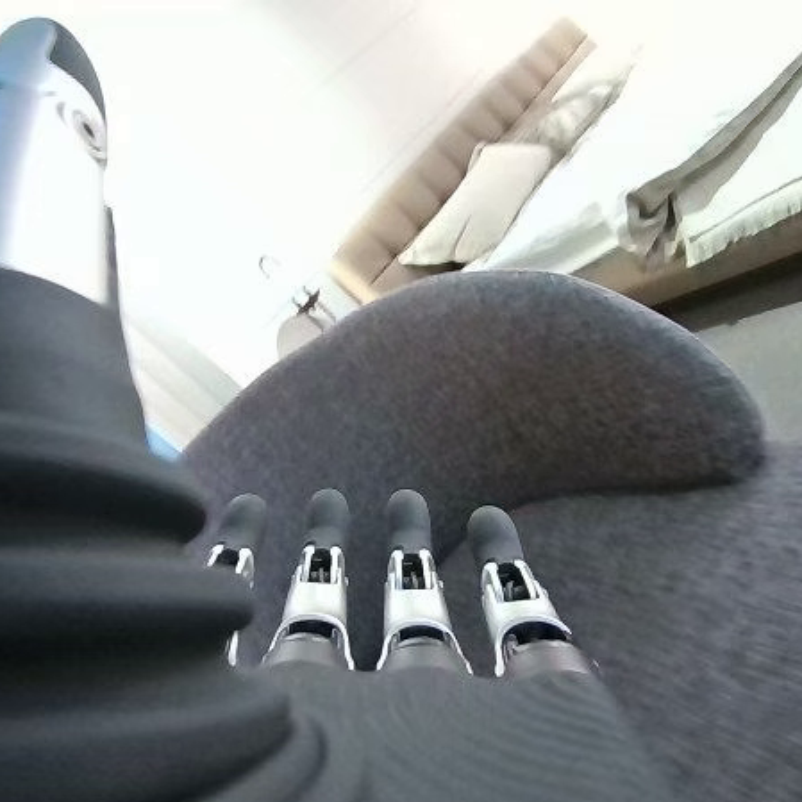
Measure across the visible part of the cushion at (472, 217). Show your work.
True size ≈ 65.2 cm
Edges: (438, 263), (528, 143)
Size in the image = √((528 − 438)² + (263 − 143)²) = 150 px
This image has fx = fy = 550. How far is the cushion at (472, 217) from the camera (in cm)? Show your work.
Depth = focal length × true size ÷ size in the image = 550 × 65.2 ÷ 150 = 239.1 cm
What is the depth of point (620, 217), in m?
1.34
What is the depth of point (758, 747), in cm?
35.9
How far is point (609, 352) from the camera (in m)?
0.57
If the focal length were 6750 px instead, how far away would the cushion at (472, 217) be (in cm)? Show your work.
Depth = focal length × true size ÷ size in the image = 6750 × 65.2 ÷ 150 = 2934.0 cm
